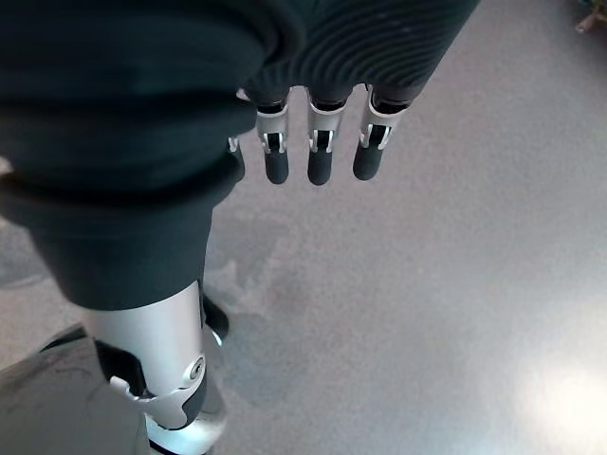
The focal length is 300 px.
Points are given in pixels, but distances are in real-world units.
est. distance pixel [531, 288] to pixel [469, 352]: 17 cm
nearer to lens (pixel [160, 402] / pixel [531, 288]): pixel [160, 402]
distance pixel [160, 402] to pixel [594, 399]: 78 cm
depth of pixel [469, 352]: 52 cm
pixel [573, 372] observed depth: 53 cm
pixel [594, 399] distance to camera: 53 cm
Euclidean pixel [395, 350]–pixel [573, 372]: 34 cm
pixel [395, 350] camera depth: 50 cm
